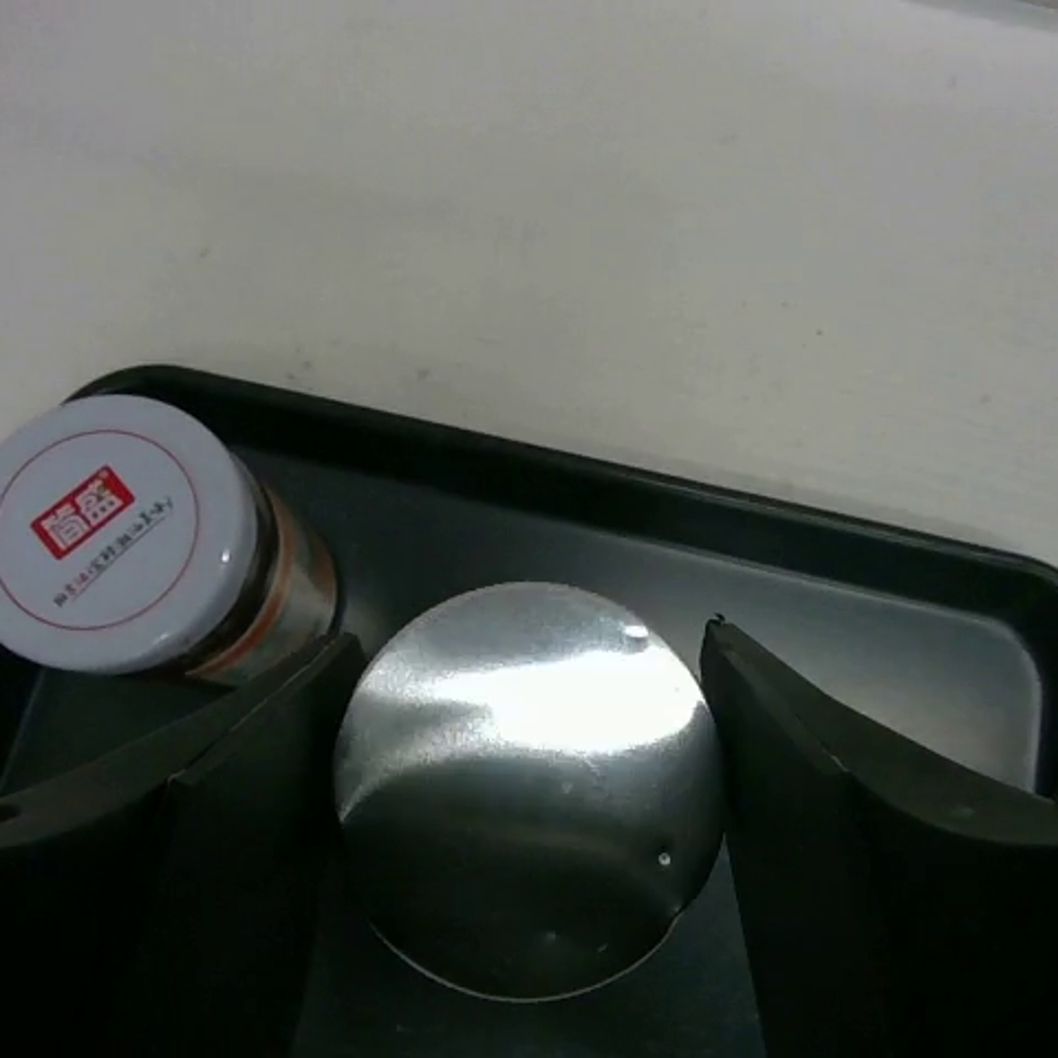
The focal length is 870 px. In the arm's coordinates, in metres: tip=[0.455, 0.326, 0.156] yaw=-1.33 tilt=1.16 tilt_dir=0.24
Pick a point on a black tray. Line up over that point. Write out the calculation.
Black tray: at (979, 651)
Where the gripper would land: (530, 649)
Offset right in the image ≈ 0.140 m
Offset up in the image ≈ 0.019 m
Image right, in the arm's axes = (cos(yaw), sin(yaw)) = (cos(-1.33), sin(-1.33)) = (0.238, -0.971)
Image up, in the arm's axes = (-sin(yaw), cos(yaw)) = (0.971, 0.238)
Move = offset right · image right + offset up · image up = 0.140 · (0.238, -0.971) + 0.019 · (0.971, 0.238) = (0.052, -0.131) m
Goal = tip + move = (0.455, 0.326) + (0.052, -0.131) = (0.507, 0.195) m
Distance to move = √(0.052² + (-0.131)²) = 0.141 m
Lined up already (within 0.02 m)? 0.141 ≥ 0.02, so no
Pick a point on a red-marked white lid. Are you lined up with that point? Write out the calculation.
Red-marked white lid: at (106, 523)
Where the gripper would land: (530, 649)
Offset right in the image ≈ -0.092 m
Offset up in the image ≈ 0.033 m
Image right, in the arm's axes = (cos(yaw), sin(yaw)) = (cos(-1.33), sin(-1.33)) = (0.238, -0.971)
Image up, in the arm's axes = (-sin(yaw), cos(yaw)) = (0.971, 0.238)
Move = offset right · image right + offset up · image up = -0.092 · (0.238, -0.971) + 0.033 · (0.971, 0.238) = (0.010, 0.097) m
Goal = tip + move = (0.455, 0.326) + (0.010, 0.097) = (0.465, 0.423) m
Distance to move = √(0.010² + 0.097²) = 0.098 m
Lined up (within 0.02 m)? 0.098 ≥ 0.02, so no
